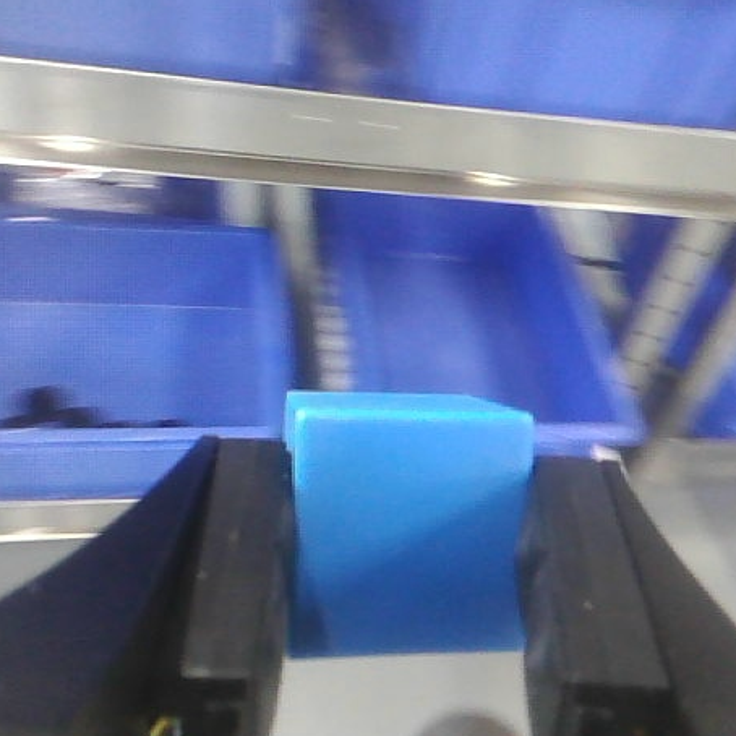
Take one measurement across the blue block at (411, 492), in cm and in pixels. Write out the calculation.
Physical size ≈ 3.7 cm
Edge pixels: (409, 394), (415, 652)
Size in pixels = √((415 - 409)² + (652 - 394)²) = 258 px
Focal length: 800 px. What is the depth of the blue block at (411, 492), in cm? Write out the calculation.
Distance from the camera = focal length · physical size / size in pixels = 800 · 3.7 / 258 = 11.5 cm
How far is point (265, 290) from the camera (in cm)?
104.2
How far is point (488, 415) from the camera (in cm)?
11.1
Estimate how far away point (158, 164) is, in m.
0.669
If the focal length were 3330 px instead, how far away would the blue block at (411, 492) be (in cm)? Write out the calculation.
Distance from the camera = focal length · physical size / size in pixels = 3330 · 3.7 / 258 = 47.8 cm
